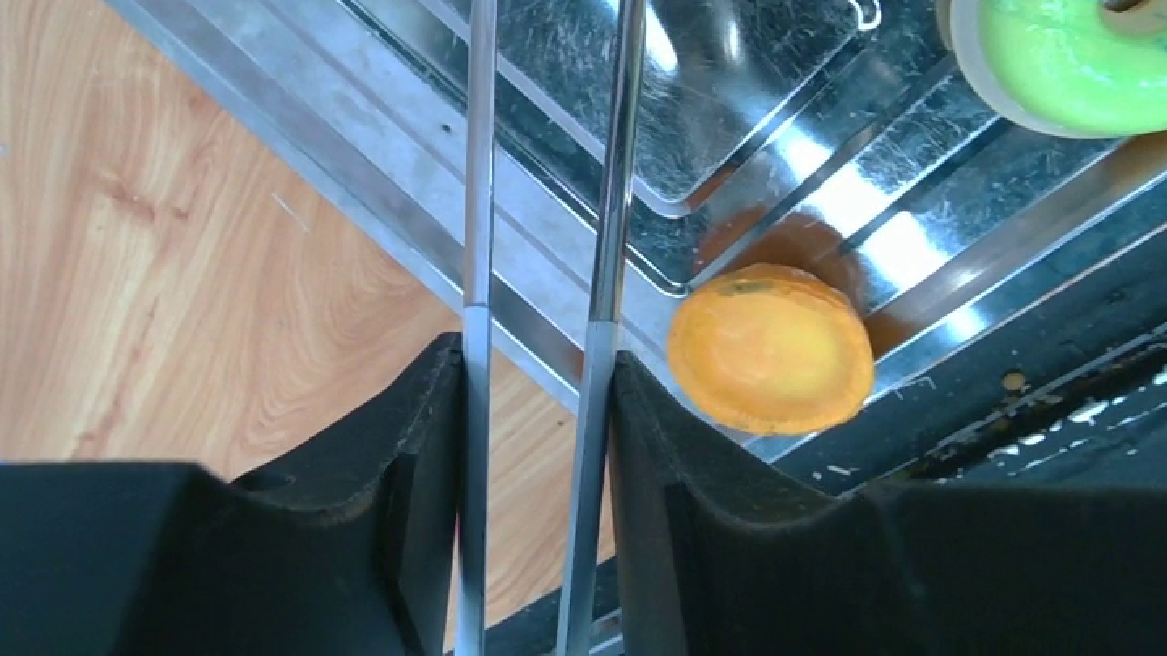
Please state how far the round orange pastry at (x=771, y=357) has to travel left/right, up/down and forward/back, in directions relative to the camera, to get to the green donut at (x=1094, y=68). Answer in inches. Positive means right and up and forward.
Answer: [+2.0, +2.8, -2.6]
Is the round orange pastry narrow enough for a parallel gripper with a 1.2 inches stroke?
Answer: No.
